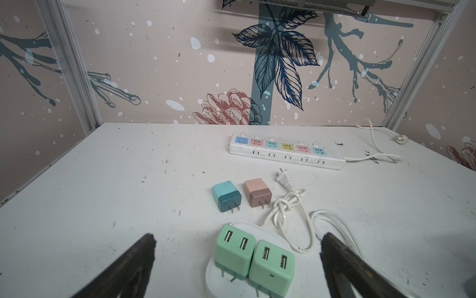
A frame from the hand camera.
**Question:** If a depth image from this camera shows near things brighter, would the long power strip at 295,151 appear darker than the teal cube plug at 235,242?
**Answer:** Yes

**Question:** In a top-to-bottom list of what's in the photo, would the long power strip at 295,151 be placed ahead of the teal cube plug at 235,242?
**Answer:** Yes

